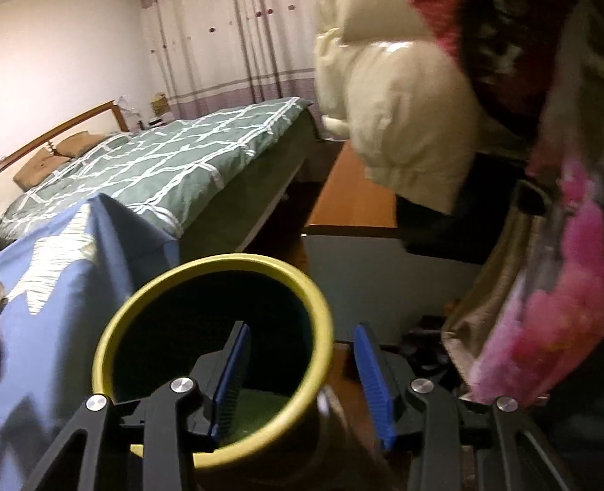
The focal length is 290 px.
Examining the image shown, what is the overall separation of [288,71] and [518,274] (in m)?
2.957

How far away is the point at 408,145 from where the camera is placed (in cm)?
18.6

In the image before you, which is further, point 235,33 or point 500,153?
point 235,33

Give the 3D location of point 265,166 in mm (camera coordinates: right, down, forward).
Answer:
(-178, -387, 1396)

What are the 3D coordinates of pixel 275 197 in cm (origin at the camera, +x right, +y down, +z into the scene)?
(-13.9, -24.9, 149.9)

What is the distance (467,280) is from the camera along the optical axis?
526 mm

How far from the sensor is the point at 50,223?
386mm

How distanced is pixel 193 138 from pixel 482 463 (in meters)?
1.753

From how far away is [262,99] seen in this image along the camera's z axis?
2.782 m

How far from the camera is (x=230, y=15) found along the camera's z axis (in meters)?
2.266

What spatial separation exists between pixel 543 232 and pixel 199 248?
0.958 meters

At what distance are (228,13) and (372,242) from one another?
10.067 ft

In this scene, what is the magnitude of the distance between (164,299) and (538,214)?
1.209 feet

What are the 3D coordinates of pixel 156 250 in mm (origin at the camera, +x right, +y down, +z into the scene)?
(-307, 9, 569)

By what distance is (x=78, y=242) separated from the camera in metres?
0.334

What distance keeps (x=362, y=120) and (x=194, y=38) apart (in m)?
3.379

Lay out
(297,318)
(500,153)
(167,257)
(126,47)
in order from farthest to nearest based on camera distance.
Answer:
(126,47) > (167,257) > (297,318) > (500,153)

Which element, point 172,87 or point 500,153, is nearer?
point 500,153

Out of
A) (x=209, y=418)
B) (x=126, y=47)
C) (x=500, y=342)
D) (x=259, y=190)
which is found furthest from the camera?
(x=126, y=47)

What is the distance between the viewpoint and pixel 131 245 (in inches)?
19.74

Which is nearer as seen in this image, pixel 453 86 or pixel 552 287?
pixel 552 287

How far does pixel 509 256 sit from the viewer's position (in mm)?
172

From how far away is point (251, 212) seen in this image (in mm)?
1270
